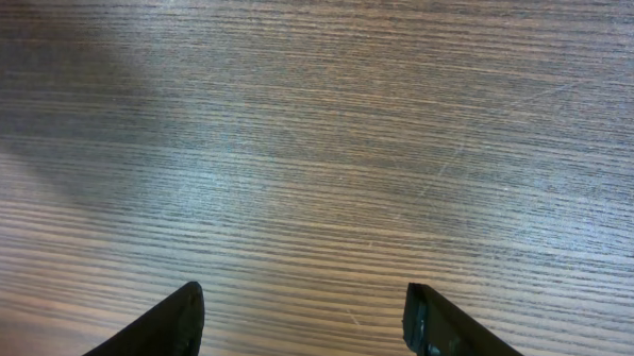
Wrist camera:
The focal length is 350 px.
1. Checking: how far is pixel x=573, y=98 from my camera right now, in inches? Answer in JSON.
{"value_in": 5.0}
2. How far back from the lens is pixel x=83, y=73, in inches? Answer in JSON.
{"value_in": 6.0}
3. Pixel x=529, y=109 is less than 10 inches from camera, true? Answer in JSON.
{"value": true}
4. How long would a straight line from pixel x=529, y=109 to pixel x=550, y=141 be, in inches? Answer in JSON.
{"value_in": 0.7}
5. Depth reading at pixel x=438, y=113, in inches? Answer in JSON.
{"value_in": 5.4}
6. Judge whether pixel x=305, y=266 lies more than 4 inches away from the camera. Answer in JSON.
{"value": true}
